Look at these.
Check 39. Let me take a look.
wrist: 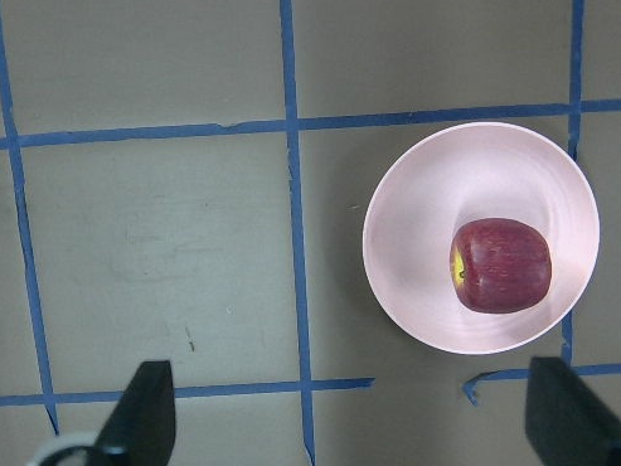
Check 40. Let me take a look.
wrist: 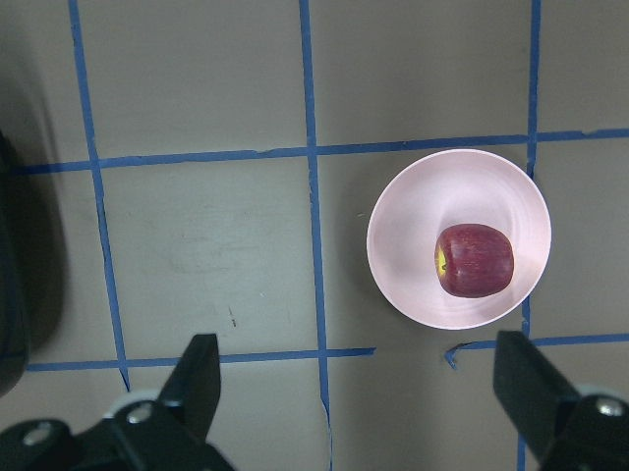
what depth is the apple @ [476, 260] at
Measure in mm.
442
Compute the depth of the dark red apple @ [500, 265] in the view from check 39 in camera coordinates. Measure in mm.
442
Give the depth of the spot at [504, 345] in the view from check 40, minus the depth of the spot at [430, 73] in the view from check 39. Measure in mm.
-355
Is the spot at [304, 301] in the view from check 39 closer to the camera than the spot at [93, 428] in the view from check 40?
No
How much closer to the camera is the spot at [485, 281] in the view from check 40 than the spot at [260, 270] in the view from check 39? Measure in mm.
77
